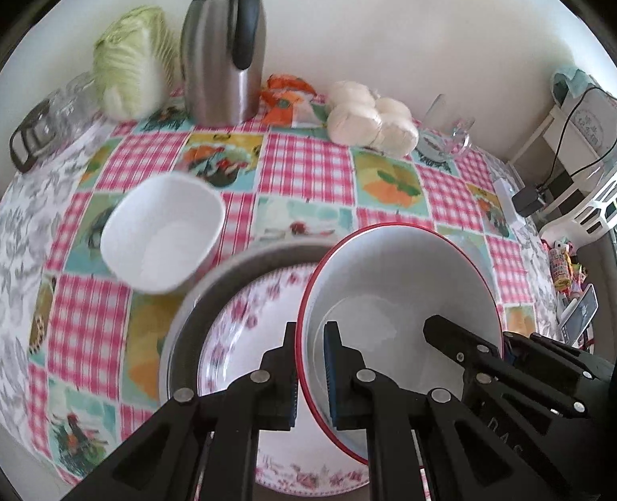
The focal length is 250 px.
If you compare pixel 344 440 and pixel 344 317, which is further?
pixel 344 317

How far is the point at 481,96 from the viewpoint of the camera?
15.82 inches

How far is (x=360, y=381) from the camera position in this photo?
0.07 metres

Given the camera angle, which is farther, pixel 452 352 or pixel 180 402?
pixel 452 352

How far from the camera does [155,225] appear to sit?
22.5 cm

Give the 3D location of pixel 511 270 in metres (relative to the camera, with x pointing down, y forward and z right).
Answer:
(0.028, 0.323, 0.358)

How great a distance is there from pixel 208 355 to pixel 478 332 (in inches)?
6.74

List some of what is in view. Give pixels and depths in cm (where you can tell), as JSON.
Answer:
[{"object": "floral plate", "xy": [246, 323], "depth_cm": 17.4}, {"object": "red-rimmed bowl", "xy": [399, 287], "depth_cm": 14.5}, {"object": "round table", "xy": [306, 167], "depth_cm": 31.6}, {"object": "cabbage", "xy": [127, 60]}, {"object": "white square bowl", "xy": [162, 236], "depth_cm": 23.2}, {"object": "grey basin", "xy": [182, 323], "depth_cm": 14.7}]

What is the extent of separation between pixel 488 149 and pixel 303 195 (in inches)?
24.84

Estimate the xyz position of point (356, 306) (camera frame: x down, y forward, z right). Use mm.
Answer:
(34, 145, 29)

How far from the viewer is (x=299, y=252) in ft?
0.63

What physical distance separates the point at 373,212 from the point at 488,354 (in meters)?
0.24

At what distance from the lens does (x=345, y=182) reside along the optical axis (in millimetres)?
317

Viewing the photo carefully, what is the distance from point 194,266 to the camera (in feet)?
0.55

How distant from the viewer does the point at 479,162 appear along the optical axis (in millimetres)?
450

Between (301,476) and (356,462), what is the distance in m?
0.04

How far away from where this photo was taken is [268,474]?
11.4 centimetres

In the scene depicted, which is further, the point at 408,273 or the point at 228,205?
the point at 228,205
